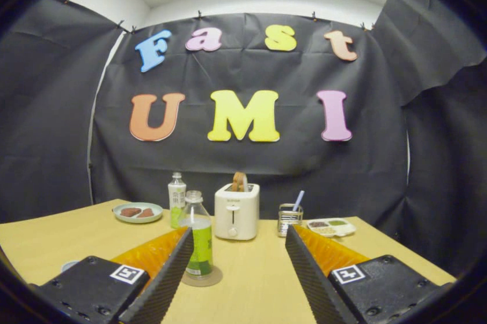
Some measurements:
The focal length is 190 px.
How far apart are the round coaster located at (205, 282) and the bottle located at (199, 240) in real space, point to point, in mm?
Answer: Straight line: 123mm.
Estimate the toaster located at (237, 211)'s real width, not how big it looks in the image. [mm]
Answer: About 131mm.
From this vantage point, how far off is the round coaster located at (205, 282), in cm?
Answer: It's roughly 28.0cm from the lens.
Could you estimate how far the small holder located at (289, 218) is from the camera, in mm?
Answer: About 554mm.
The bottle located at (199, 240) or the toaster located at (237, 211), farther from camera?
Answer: I think the toaster.
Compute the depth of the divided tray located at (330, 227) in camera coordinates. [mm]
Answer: Somewhere near 531mm.
